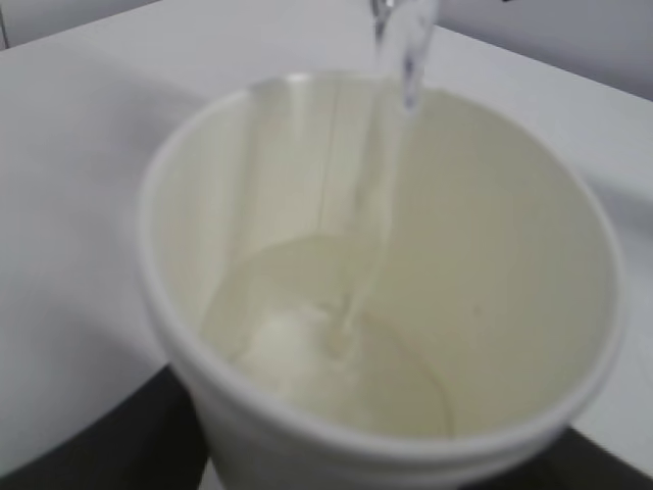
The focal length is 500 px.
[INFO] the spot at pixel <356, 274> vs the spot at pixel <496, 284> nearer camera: The spot at pixel <496, 284>
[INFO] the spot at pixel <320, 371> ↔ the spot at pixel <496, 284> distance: 6 centimeters
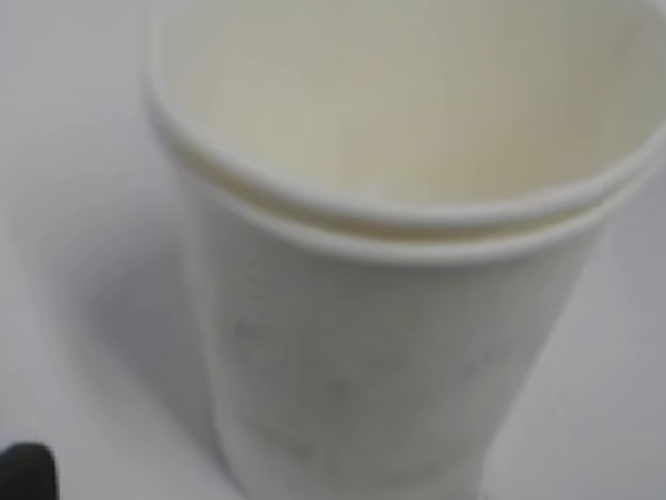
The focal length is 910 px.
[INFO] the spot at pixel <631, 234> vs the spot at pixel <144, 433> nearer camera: The spot at pixel <144, 433>
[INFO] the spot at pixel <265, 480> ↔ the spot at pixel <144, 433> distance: 3 centimeters
